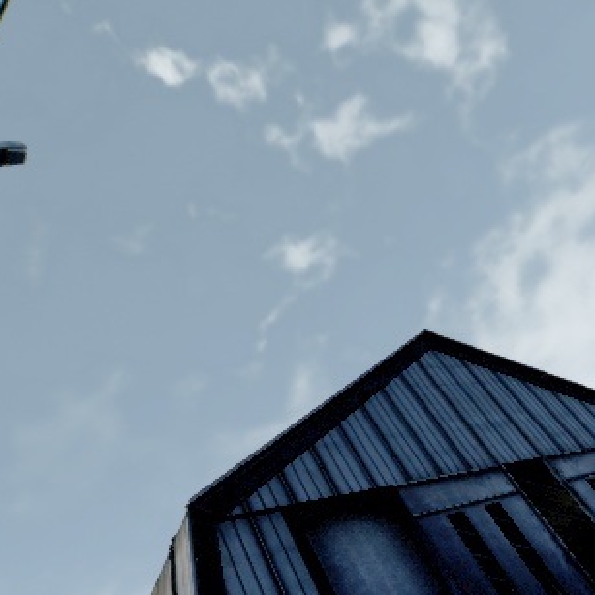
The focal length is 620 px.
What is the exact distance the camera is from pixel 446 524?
624 inches

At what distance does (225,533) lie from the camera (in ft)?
44.5

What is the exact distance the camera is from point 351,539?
15195 mm

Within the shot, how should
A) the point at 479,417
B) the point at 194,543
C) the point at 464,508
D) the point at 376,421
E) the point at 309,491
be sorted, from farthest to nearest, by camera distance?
the point at 479,417 > the point at 376,421 > the point at 464,508 > the point at 309,491 > the point at 194,543

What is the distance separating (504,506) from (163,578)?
31.3 ft

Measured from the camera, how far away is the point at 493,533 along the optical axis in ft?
52.9

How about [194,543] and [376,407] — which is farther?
[376,407]

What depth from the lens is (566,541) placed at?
98.4ft

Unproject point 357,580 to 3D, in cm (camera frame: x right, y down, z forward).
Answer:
(151, 680, 1425)

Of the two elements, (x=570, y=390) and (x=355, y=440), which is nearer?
(x=355, y=440)

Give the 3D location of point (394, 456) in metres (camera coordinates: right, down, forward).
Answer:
(2.93, 4.75, 17.59)

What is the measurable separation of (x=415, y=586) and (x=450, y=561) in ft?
3.51

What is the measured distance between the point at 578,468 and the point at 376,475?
27.3 ft

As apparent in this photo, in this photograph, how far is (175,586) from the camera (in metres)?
13.3

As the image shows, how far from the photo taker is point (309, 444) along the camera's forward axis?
16587 millimetres

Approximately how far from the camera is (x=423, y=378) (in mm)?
21543

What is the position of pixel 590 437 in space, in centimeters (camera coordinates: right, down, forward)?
(1136, 551, 2244)

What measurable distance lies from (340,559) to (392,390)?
6.85 metres

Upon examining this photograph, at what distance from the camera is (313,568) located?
1332 cm

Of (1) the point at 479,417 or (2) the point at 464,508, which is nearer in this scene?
(2) the point at 464,508

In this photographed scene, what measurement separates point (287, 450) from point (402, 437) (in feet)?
13.3

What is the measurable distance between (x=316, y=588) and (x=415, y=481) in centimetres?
468

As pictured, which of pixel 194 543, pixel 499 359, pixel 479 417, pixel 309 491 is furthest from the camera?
pixel 499 359
